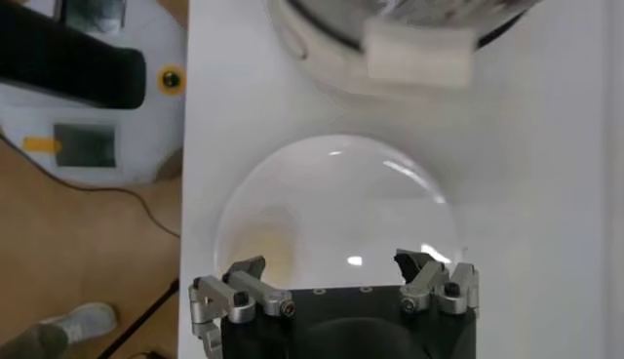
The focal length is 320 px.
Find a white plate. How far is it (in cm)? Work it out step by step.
Position in the image: (338, 202)
Endpoints: (224, 215), (448, 207)
Span in pixels = √((448 - 224)² + (215 - 207)²) = 224 px
True span ≈ 29.2 cm
Distance = focal length · true span / span in pixels = 320 · 29.2 / 224 = 41.7 cm
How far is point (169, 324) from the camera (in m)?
1.116
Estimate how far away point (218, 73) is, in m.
0.419
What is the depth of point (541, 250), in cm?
45.2
